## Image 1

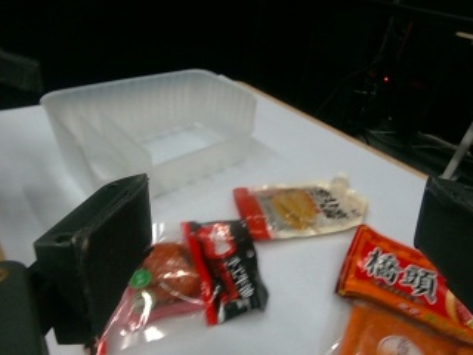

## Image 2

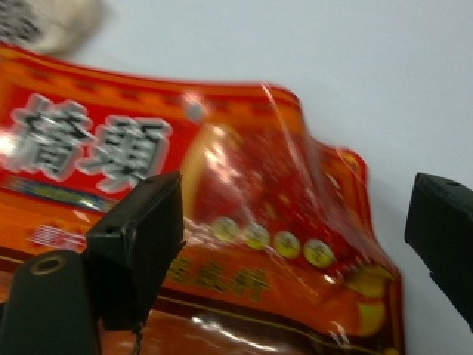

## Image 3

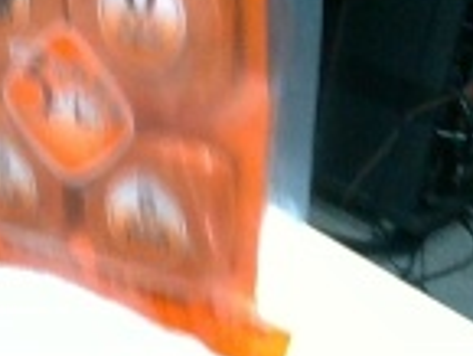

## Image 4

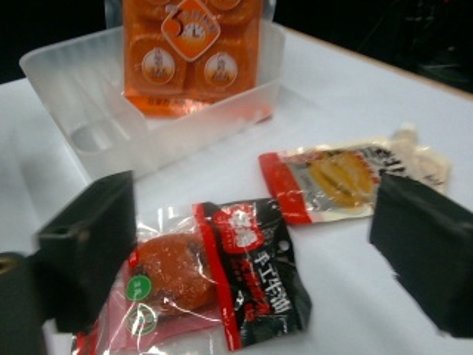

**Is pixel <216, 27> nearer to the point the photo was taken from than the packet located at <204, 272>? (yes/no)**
No

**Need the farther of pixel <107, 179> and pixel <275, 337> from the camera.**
Pixel <275, 337>

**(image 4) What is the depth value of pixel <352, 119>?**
0.369m

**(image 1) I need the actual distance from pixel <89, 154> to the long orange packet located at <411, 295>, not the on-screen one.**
0.412m

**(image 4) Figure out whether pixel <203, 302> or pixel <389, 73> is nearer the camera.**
Pixel <203, 302>

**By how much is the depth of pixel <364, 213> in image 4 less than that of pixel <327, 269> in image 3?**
0.402m

